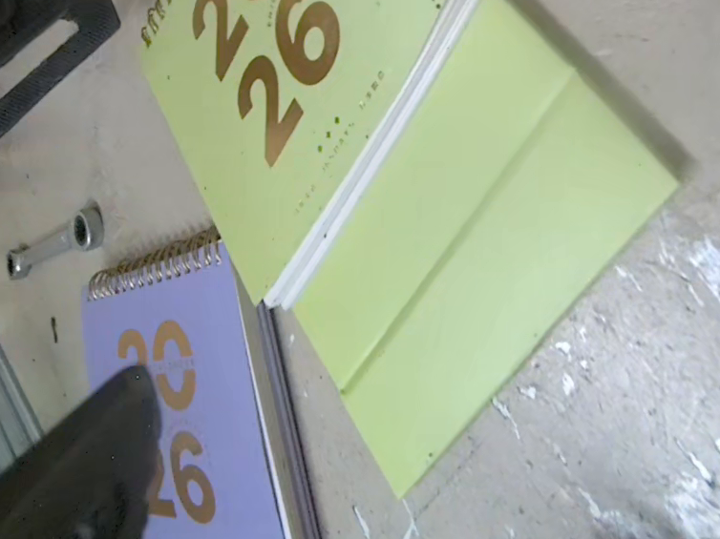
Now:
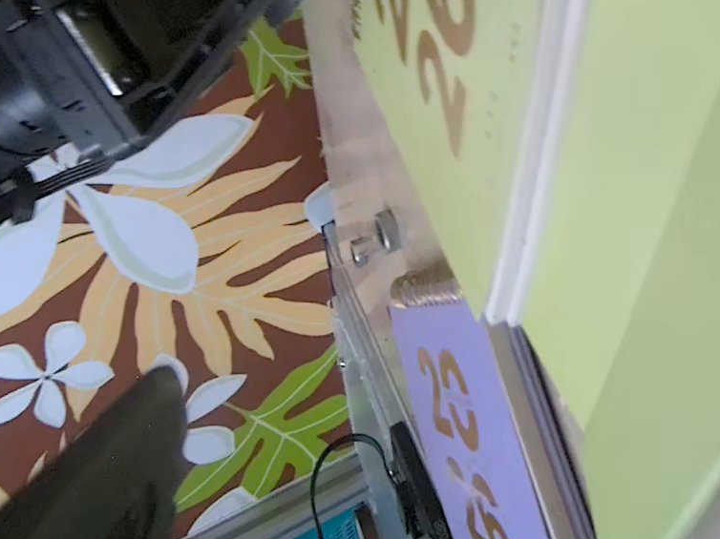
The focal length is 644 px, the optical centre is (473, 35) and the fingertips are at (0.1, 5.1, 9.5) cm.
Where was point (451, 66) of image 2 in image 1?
[289, 90]
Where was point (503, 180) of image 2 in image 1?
[327, 186]
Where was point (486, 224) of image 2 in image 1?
[292, 220]
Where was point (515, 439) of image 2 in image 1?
[249, 391]
